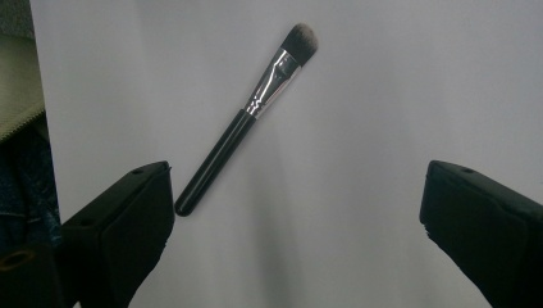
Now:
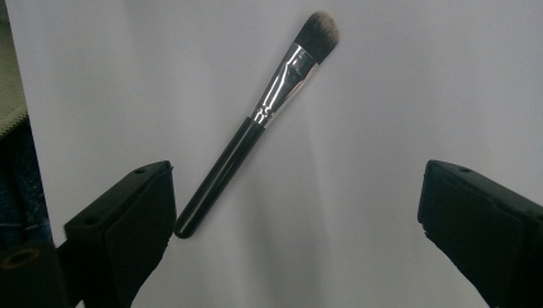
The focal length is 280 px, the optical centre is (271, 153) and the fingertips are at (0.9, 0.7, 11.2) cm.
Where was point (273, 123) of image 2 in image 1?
[263, 115]
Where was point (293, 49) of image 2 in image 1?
[280, 53]
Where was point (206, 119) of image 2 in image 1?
[205, 112]
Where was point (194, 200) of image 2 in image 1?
[194, 180]
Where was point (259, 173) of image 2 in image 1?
[251, 159]
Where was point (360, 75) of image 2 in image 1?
[337, 76]
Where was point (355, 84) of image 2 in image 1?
[332, 83]
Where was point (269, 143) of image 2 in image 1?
[260, 132]
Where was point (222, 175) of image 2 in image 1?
[218, 158]
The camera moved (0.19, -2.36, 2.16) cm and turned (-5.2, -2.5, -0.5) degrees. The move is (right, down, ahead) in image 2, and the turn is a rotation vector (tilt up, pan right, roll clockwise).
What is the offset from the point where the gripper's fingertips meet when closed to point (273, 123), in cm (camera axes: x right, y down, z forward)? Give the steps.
In image 1: (263, 115)
Lens distortion: small
Without the rotation = (263, 115) rotated by (5.2, 2.5, 0.5) degrees = (276, 89)
Parallax in y = 89 - 123 = -34 px
Pixels from centre = 89 - 153 = -64 px
Depth = (focal length * move down - pixels from centre * move ahead) / parallax = (280 * (-2.36) - (-64) * 2.16) / (-34) = (-660.8 - (-138.24)) / (-34) = -522.56 / (-34) = 15.4 cm
Right of the camera = (x - centre x) * depth / focal length = (273 - 271) * 15.4 / 280 = 0.1 cm
Down from the camera = (y - centre y) * depth / focal length = (123 - 153) * 15.4 / 280 = -1.6 cm
From the fingertips = (right, down, depth) - fingertips = (0.1, -1.6, 15.4) - (0.9, 0.7, 11.2) = (-0.8, -2.3, 4.2) cm
Between the fingers? no
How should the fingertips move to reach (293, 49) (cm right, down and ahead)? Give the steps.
In image 1: (280, 53)
Lens distortion: small
Without the rotation = (280, 53) rotated by (5.2, 2.5, 0.5) degrees = (294, 23)
Parallax in y = 23 - 49 = -26 px
Pixels from centre = 23 - 153 = -130 px
Depth = (focal length * move down - pixels from centre * move ahead) / parallax = (280 * (-2.36) - (-130) * 2.16) / (-26) = (-660.8 - (-280.8)) / (-26) = -380 / (-26) = 14.6 cm
Right of the camera = (x - centre x) * depth / focal length = (293 - 271) * 14.6 / 280 = 1.1 cm
Down from the camera = (y - centre y) * depth / focal length = (49 - 153) * 14.6 / 280 = -5.4 cm
From the fingertips = (right, down, depth) - fingertips = (1.1, -5.4, 14.6) - (0.9, 0.7, 11.2) = (0.2, -6.1, 3.4) cm
Between the fingers? no
